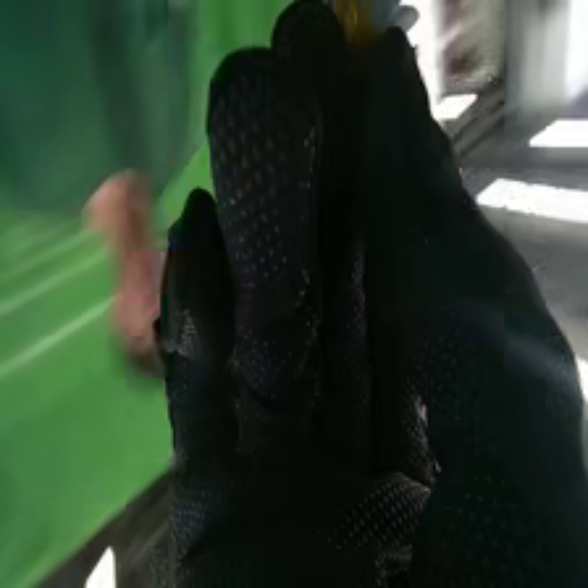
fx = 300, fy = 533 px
- Looking at this photo, what's the depth of the spot at (129, 171)?
- ~69 centimetres
- Tell me the distance from the viewpoint to the spot at (48, 484).
- ~115 centimetres
- For this image, determine the depth of the spot at (114, 240).
- ~70 centimetres
